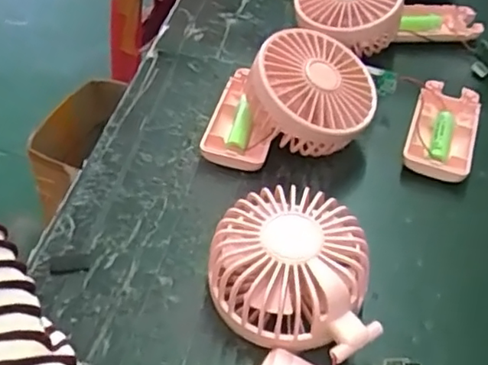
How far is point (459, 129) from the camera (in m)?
0.43
